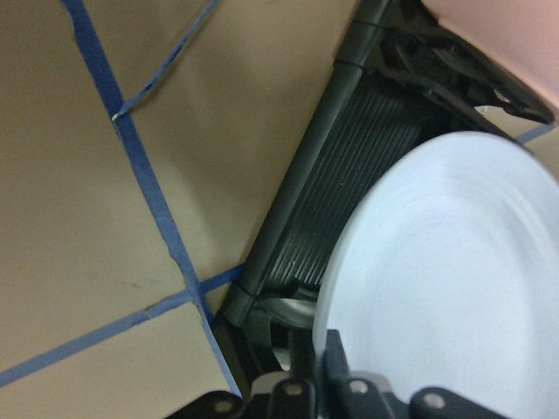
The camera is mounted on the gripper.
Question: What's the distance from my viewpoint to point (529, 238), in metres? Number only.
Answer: 0.213

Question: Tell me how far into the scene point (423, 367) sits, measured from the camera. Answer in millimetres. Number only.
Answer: 200

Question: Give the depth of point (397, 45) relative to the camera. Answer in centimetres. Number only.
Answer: 23.4

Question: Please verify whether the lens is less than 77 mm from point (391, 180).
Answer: Nope

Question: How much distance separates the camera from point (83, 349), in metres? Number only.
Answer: 0.244

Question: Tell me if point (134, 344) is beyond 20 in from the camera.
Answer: Nope

